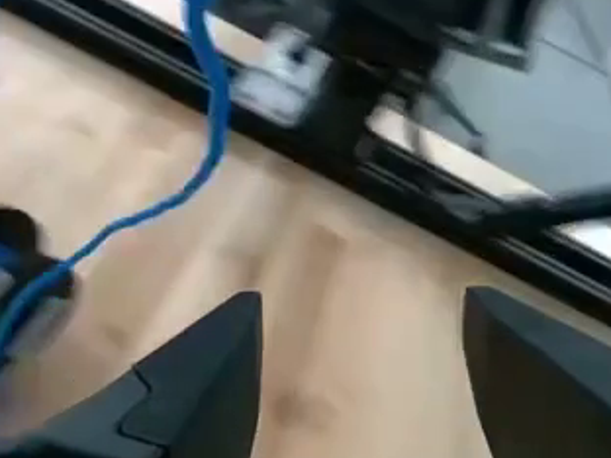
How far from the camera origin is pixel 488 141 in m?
2.666

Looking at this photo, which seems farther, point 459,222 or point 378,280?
point 459,222

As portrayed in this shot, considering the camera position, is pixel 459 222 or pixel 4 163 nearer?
pixel 4 163

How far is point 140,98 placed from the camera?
482 millimetres

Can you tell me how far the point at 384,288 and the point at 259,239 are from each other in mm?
94

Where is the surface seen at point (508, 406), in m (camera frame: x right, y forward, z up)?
(0.028, 0.088, -0.024)

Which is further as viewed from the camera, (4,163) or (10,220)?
(4,163)

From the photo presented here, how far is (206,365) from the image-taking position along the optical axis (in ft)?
0.249

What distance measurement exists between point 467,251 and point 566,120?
3.116 m

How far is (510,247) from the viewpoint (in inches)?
20.28

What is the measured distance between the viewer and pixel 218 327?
0.287ft

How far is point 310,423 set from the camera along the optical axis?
1.082 ft

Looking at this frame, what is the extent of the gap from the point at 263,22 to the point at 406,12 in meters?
2.010

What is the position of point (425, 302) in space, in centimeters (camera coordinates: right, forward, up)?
(8.4, 44.7, -5.1)

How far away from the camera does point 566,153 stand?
295.7 cm

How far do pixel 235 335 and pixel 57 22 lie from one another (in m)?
0.479

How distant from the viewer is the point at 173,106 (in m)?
0.493

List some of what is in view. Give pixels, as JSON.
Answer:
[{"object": "blue cord", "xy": [216, 94]}]
